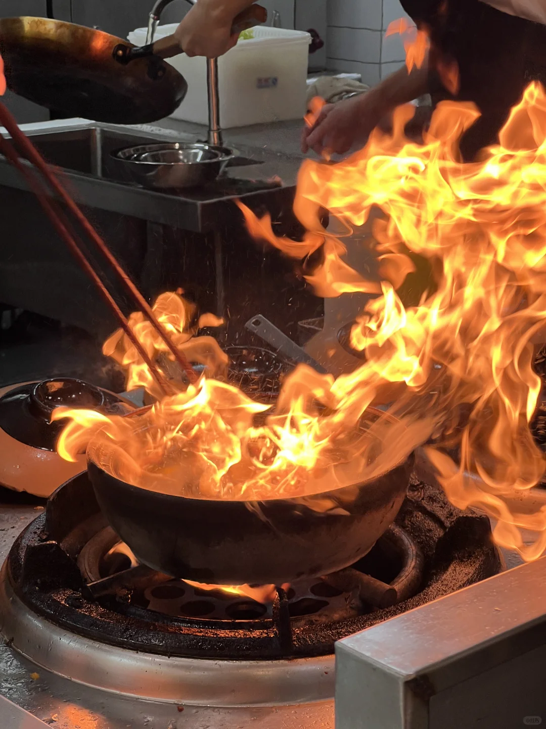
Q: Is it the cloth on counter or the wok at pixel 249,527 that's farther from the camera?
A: cloth on counter
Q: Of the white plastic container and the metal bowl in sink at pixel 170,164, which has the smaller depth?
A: metal bowl in sink
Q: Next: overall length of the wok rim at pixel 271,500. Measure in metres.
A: 0.31
